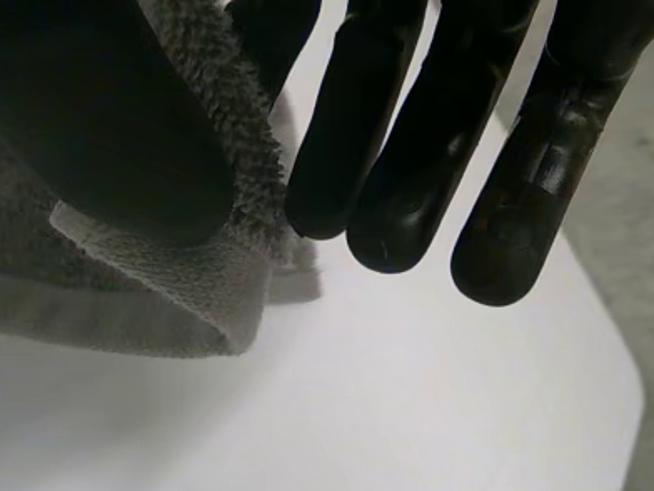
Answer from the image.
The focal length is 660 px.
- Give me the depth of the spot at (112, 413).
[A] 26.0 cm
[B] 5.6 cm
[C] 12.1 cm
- A
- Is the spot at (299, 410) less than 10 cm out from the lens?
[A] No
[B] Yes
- A
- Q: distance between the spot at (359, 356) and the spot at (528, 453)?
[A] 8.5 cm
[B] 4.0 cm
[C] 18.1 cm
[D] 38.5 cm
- C
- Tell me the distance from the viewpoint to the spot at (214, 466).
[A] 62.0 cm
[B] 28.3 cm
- B
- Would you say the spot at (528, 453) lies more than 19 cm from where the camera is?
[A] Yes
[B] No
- A
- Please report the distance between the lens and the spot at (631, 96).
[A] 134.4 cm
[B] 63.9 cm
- B
